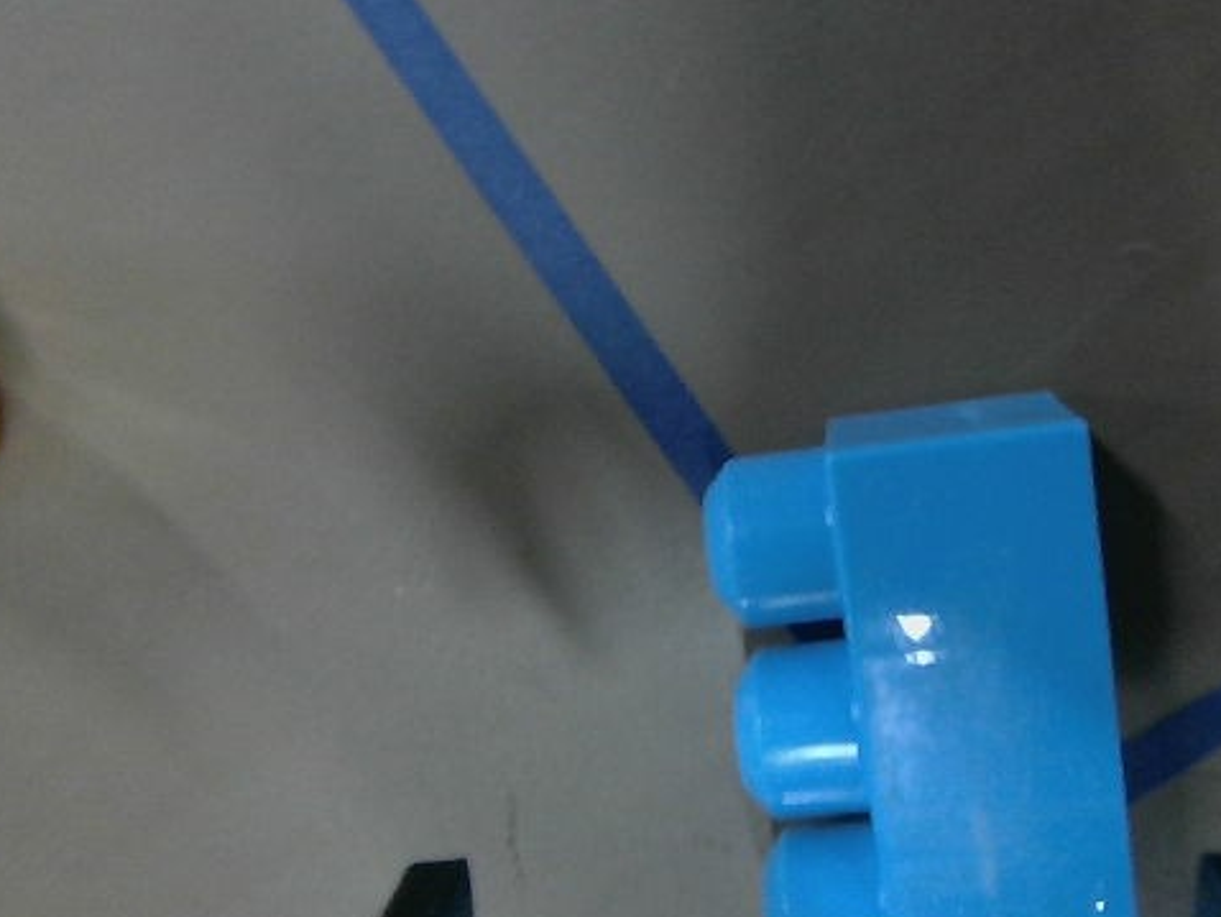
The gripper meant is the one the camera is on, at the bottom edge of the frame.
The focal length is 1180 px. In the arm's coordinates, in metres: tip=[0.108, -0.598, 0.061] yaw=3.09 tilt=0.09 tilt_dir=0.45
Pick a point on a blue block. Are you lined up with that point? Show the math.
Blue block: pixel (931, 752)
Spot straight below the gripper: (840, 798)
Gap right in the image: about 0.014 m
Gap up in the image: about 0.010 m
Image right, in the arm's axes = (cos(yaw), sin(yaw)) = (cos(3.09), sin(3.09)) = (-0.999, 0.052)
Image up, in the arm's axes = (-sin(yaw), cos(yaw)) = (-0.052, -0.999)
Move = gap right * image right + gap up * image up = 0.014 * (-0.999, 0.052) + 0.010 * (-0.052, -0.999) = (-0.015, -0.009) m
New position = tip + move = (0.108, -0.598) + (-0.015, -0.009) = (0.093, -0.607) m
Distance to move = sqrt((-0.015)^2 + (-0.009)^2) = 0.017 m
Lined up (within 0.02 m)? 0.017 < 0.02, so yes
